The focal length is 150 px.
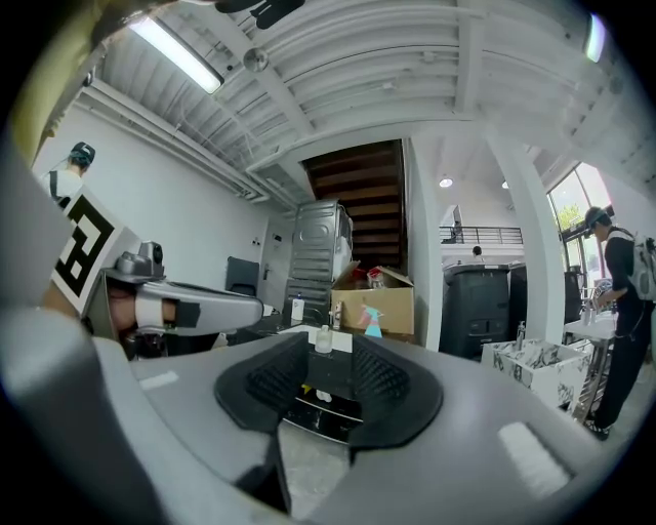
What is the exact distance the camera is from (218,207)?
83.79 inches

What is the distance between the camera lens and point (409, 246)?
7.948ft

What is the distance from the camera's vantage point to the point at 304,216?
5.223ft

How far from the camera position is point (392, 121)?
1.128 meters

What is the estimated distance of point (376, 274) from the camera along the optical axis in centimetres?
119.5

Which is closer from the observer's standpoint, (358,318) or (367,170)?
(358,318)

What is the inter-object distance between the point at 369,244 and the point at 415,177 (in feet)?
4.948

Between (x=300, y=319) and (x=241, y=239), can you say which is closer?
(x=300, y=319)

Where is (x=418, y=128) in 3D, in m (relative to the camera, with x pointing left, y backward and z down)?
(-0.865, -1.129, -1.286)

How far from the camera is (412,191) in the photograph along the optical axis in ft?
5.571

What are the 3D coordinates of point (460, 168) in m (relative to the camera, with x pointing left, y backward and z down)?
(-3.897, -3.427, -2.723)

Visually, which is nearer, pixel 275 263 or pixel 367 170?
pixel 367 170

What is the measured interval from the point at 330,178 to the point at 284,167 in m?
0.668

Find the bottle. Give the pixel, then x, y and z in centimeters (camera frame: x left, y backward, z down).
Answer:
(371,323), at (-14.9, -53.0, 23.4)

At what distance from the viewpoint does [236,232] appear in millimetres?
2458

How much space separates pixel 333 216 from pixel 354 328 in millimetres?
1015

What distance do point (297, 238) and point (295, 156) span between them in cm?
108.9

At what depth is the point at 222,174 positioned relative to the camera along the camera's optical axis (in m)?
1.894
